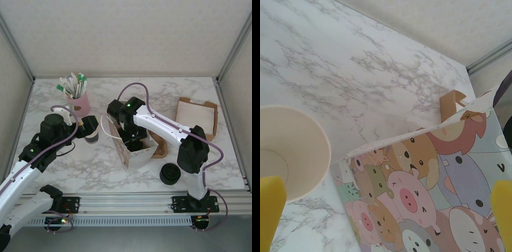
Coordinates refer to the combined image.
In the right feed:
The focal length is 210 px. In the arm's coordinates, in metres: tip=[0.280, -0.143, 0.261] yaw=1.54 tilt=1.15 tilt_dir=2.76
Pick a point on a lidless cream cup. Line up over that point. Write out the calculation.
Lidless cream cup: pixel (271, 149)
Going straight down, the gripper lands at: (273, 219)
Gap right in the picture ≈ -0.030 m
Gap up in the picture ≈ 0.078 m
Picture right, in the arm's axes = (cos(yaw), sin(yaw)) = (cos(1.54), sin(1.54)) = (0.031, 1.000)
Picture up, in the arm's axes = (-sin(yaw), cos(yaw)) = (-1.000, 0.031)
Move = gap right × picture right + gap up × picture up = -0.030 × (0.031, 1.000) + 0.078 × (-1.000, 0.031) = (-0.079, -0.028) m
New position = tip + move = (0.280, -0.143) + (-0.079, -0.028) = (0.201, -0.171) m
Distance to move = √((-0.079)² + (-0.028)²) = 0.084 m
Already lined up (within 0.02 m)? 0.084 ≥ 0.02, so no
